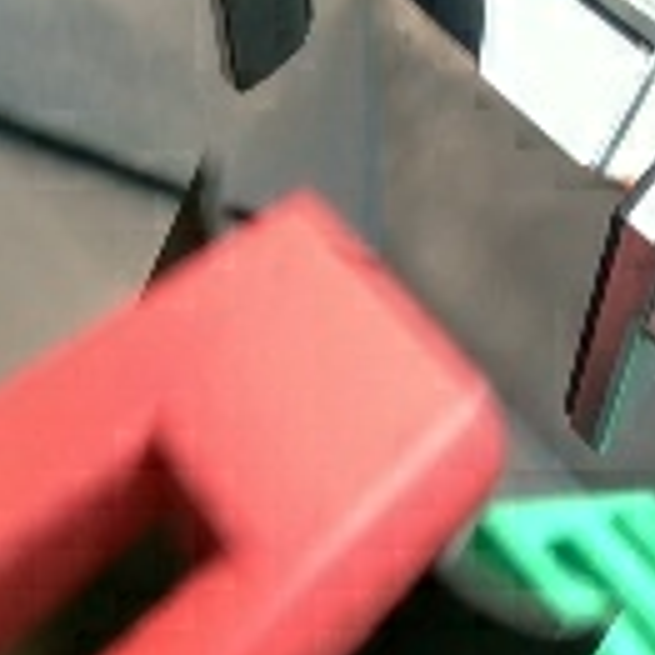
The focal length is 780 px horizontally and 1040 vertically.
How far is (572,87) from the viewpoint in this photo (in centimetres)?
242.1

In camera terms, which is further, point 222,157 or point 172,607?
point 222,157

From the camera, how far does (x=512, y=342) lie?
1.918 ft

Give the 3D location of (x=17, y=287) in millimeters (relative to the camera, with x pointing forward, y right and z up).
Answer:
(263, -102, 10)

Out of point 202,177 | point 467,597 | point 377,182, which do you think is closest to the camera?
point 467,597

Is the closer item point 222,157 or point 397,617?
point 397,617

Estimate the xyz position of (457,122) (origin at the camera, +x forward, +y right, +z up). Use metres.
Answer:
(0.631, 0.106, 0.125)

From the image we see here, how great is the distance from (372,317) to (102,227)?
22.2 centimetres

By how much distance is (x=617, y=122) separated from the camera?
7.648 feet

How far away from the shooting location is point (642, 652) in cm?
21.7

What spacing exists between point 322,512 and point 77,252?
21.2 cm

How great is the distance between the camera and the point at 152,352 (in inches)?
5.53

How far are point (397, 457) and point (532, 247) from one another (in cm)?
48.1

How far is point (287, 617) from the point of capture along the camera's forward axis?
0.119 meters

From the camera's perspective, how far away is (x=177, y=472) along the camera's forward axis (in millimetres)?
130

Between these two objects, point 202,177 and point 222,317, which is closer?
point 222,317

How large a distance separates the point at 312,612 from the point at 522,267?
49.8 cm

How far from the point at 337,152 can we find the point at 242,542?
1.594 feet

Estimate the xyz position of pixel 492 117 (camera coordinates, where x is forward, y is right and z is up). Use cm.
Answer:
(61.9, 13.2, 12.6)

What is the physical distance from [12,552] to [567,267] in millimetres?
514

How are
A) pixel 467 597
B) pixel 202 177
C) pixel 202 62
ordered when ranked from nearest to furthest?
pixel 467 597 → pixel 202 177 → pixel 202 62

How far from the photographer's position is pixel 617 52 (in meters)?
2.371

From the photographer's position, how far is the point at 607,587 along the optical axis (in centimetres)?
25.2
